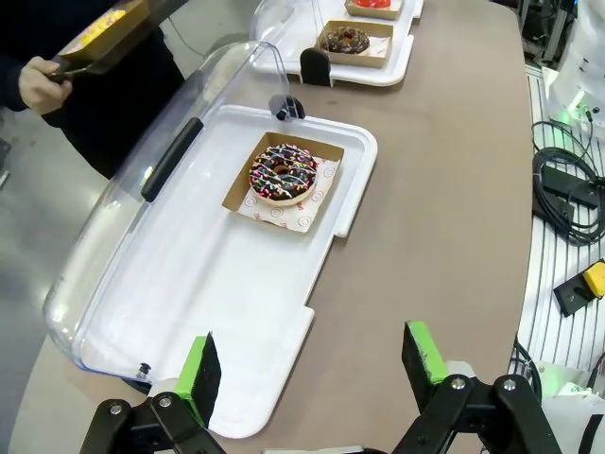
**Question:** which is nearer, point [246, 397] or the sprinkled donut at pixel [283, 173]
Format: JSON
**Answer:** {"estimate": "point [246, 397]"}

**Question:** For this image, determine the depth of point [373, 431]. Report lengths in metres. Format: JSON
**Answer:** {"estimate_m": 0.337}

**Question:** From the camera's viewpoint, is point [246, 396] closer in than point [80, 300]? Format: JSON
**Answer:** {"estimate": false}

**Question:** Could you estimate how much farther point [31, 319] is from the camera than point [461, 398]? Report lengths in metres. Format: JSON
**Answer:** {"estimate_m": 1.436}

